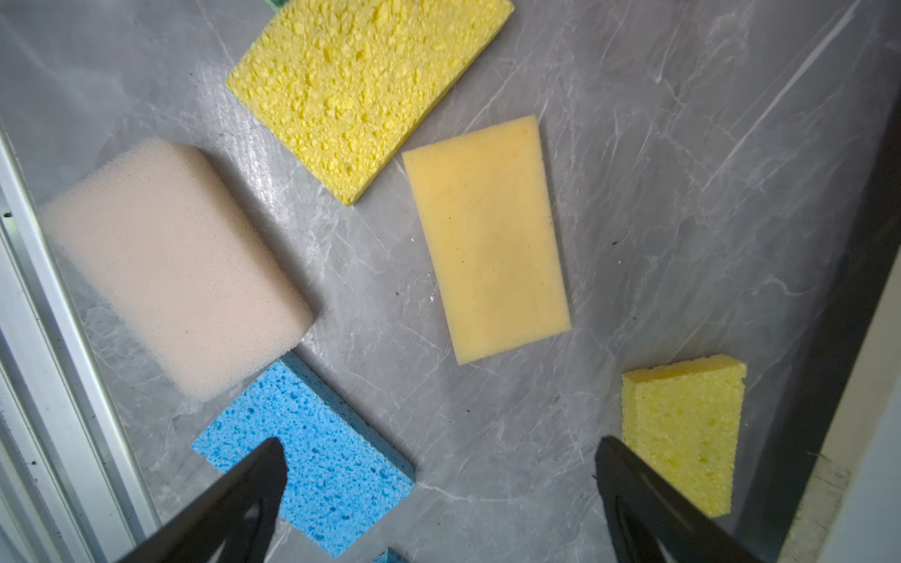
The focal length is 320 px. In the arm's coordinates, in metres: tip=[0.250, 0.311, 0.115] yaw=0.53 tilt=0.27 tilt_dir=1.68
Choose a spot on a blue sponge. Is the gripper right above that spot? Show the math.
Blue sponge: at (352, 477)
Spot straight below the gripper: (423, 321)
Gap right in the picture ~ -0.047 m
Gap up in the picture ~ -0.094 m
Picture right, in the arm's axes = (cos(yaw), sin(yaw)) = (cos(0.53), sin(0.53)) = (0.863, 0.506)
Picture up, in the arm's axes = (-sin(yaw), cos(yaw)) = (-0.506, 0.863)
Move = gap right * picture right + gap up * picture up = -0.047 * (0.863, 0.506) + (-0.094) * (-0.506, 0.863) = (0.007, -0.105) m
New position = tip + move = (0.250, 0.311) + (0.007, -0.105) = (0.257, 0.206) m
Distance to move = sqrt(0.007**2 + (-0.105)**2) = 0.105 m
Lined up (within 0.02 m)? 0.105 >= 0.02, so no
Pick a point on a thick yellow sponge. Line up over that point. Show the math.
Thick yellow sponge: at (680, 399)
Spot straight below the gripper: (423, 321)
Gap right in the picture ~ 0.176 m
Gap up in the picture ~ -0.052 m
Picture right, in the arm's axes = (cos(yaw), sin(yaw)) = (cos(0.53), sin(0.53)) = (0.863, 0.506)
Picture up, in the arm's axes = (-sin(yaw), cos(yaw)) = (-0.506, 0.863)
Move = gap right * picture right + gap up * picture up = 0.176 * (0.863, 0.506) + (-0.052) * (-0.506, 0.863) = (0.178, 0.044) m
New position = tip + move = (0.250, 0.311) + (0.178, 0.044) = (0.428, 0.355) m
Distance to move = sqrt(0.178**2 + 0.044**2) = 0.183 m
Already lined up (within 0.02 m)? 0.183 >= 0.02, so no
